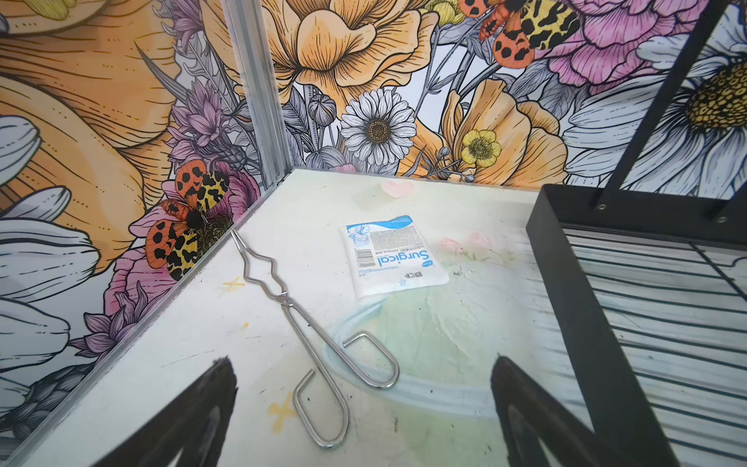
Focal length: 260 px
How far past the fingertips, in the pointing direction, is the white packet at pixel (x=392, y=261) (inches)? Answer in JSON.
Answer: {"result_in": 6.9}
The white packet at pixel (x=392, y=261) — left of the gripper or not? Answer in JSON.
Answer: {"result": false}
